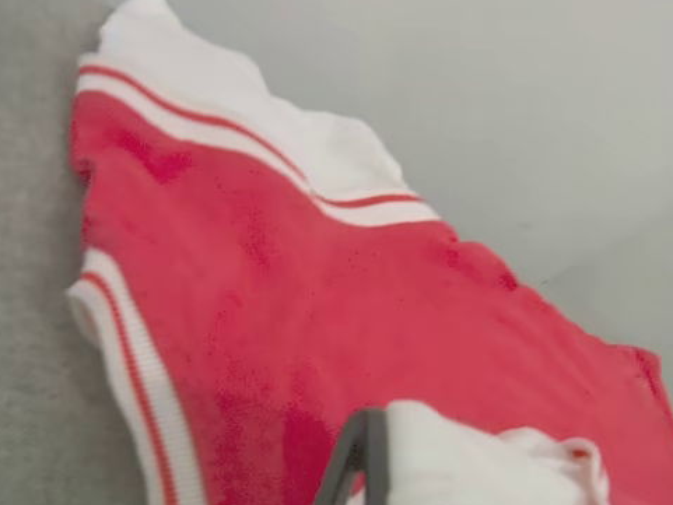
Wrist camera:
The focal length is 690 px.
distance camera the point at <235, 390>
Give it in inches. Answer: Looks like 8 in.
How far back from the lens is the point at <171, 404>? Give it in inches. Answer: 7 in.
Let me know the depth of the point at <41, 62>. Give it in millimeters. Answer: It's about 244 mm away.
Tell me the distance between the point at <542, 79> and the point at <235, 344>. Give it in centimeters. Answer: It comes to 40 cm.
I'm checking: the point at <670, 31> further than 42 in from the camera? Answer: No
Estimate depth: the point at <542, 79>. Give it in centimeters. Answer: Close to 52 cm.
